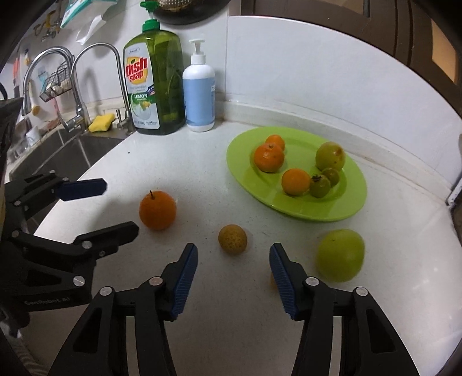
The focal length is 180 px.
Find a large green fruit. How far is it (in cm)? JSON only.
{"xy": [340, 255], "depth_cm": 12.2}
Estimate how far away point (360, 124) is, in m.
0.281
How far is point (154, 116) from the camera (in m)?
0.291
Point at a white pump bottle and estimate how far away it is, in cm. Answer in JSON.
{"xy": [199, 89], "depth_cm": 26.4}
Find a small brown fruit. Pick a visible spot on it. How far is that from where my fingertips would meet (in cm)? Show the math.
Where the fingertips would meet: at (235, 247), depth ≈ 12.9 cm
Small brown fruit: at (232, 239), depth ≈ 15.1 cm
Ahead = object depth - fingertip depth = 15.1 - 12.9 = 2.2 cm
Right of the fingertips ≈ -0.2 cm
Down from the fingertips ≈ -0.1 cm
Straight-line distance = sqrt(ahead^2 + right^2 + down^2) = sqrt(2.2^2 + (-0.2)^2 + (-0.1)^2) = 2.2 cm
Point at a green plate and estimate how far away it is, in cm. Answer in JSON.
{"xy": [354, 202], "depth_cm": 19.4}
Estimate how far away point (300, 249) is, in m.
0.169
